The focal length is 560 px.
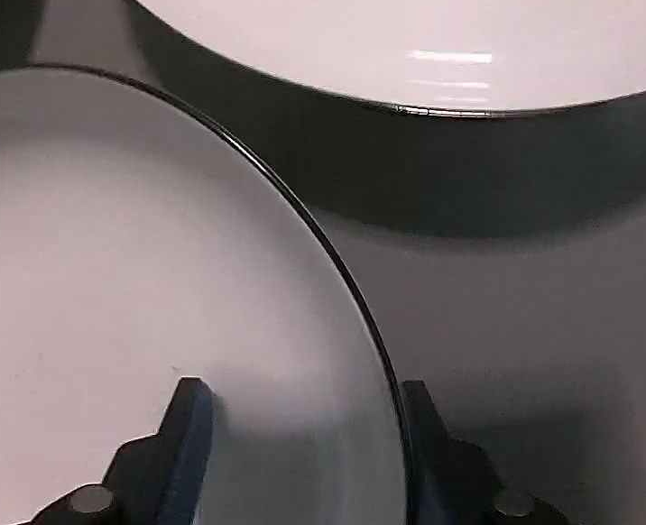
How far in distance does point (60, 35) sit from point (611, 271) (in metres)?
0.153

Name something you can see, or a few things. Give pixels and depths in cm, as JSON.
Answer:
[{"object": "plate", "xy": [103, 325], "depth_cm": 13.2}]

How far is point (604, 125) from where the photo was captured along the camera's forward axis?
107 millimetres

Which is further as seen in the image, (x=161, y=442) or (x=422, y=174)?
(x=422, y=174)

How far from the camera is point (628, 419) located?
0.364 ft

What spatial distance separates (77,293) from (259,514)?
7.2 cm

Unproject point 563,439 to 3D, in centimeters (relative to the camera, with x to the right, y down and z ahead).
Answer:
(5.5, 4.0, 11.5)

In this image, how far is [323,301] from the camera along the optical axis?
111mm

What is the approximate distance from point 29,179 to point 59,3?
55 mm

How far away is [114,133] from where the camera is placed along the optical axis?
0.115m

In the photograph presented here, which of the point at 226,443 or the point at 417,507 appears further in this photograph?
the point at 226,443

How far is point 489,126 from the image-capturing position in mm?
113

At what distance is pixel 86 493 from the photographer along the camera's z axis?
0.248 feet

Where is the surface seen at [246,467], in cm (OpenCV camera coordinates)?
(-1.8, 4.8, 12.5)

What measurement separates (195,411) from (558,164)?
0.091 meters

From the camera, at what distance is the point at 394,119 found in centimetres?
11.7

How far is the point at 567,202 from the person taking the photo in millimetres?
111

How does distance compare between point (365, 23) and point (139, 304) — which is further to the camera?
point (139, 304)
